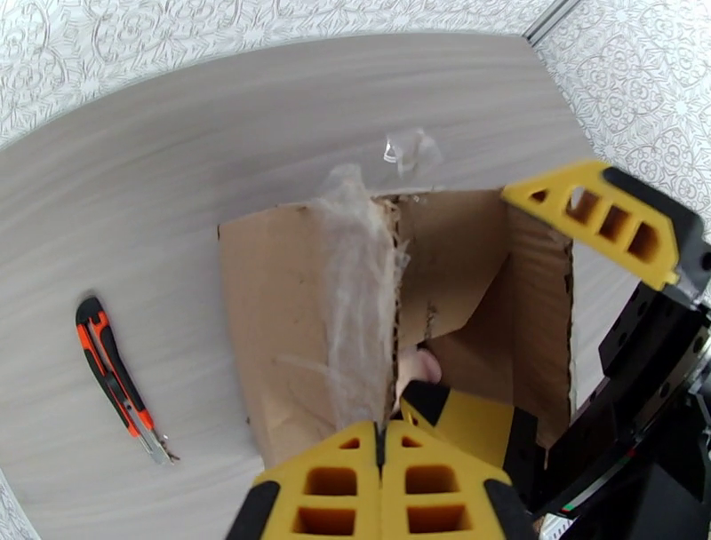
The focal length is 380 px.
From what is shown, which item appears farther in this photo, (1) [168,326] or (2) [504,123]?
(2) [504,123]

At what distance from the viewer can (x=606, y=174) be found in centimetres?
10.3

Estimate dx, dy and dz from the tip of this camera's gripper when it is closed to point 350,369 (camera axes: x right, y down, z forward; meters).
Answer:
(-0.009, -0.018, 0.009)

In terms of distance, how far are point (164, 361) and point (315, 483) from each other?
0.318m

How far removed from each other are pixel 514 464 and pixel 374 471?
0.100m

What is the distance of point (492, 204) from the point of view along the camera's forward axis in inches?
6.93

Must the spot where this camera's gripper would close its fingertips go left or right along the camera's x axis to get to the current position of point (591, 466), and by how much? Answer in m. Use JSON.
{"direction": "right", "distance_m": 0.079}

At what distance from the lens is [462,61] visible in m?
0.547

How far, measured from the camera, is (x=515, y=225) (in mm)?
174

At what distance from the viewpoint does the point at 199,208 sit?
1.189 feet

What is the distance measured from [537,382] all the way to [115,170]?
1.457ft

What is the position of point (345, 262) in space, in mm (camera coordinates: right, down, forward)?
(-7, 1, 96)

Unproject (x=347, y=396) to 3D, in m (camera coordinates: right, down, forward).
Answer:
(-0.007, 0.039, 0.101)

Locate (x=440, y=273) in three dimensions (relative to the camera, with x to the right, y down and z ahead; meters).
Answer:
(0.033, 0.008, 0.181)

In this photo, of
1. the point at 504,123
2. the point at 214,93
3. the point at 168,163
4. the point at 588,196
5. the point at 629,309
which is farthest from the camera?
the point at 504,123

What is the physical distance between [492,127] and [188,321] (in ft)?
1.602

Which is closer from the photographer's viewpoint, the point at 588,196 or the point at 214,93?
the point at 588,196

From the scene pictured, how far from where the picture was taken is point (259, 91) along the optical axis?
416 millimetres

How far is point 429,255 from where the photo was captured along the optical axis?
0.567 feet

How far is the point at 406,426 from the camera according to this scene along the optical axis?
8.3cm

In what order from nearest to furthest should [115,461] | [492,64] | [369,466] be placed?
[369,466] → [115,461] → [492,64]

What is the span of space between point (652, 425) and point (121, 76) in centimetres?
59.2

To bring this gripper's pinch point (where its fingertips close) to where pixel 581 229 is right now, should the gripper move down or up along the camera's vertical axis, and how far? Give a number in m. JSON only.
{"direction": "up", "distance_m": 0.057}

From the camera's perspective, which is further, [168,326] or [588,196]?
[168,326]

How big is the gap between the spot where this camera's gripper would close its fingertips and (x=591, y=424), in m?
0.091

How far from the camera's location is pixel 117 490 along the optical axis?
0.835 ft

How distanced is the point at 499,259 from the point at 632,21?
0.684m
